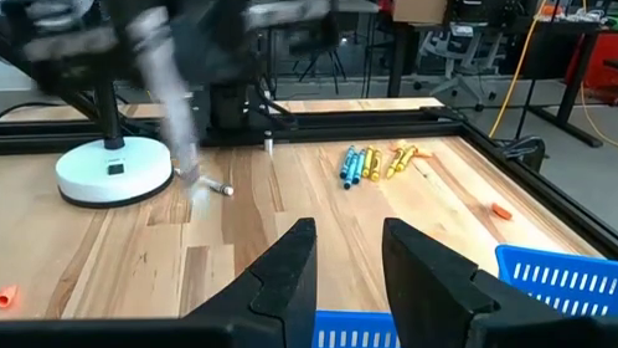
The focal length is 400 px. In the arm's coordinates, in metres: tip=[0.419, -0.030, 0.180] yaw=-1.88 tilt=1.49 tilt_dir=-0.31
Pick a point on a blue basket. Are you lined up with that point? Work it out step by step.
Blue basket: pixel (591, 287)
Where the gripper would land if lowered vertically: below the image
Gap right in the image ≈ 0.203 m
Gap up in the image ≈ 0.144 m
Image right, in the arm's axes = (cos(yaw), sin(yaw)) = (cos(-1.88), sin(-1.88)) = (-0.304, -0.953)
Image up, in the arm's axes = (-sin(yaw), cos(yaw)) = (0.953, -0.304)
Move = gap right × image right + gap up × image up = 0.203 × (-0.304, -0.953) + 0.144 × (0.953, -0.304) = (0.076, -0.237) m
New position = tip + move = (0.419, -0.030) + (0.076, -0.237) = (0.495, -0.267) m
Length of the move = √(0.076² + (-0.237)²) = 0.249 m
Lined up (within 0.02 m)? 0.249 ≥ 0.02, so no
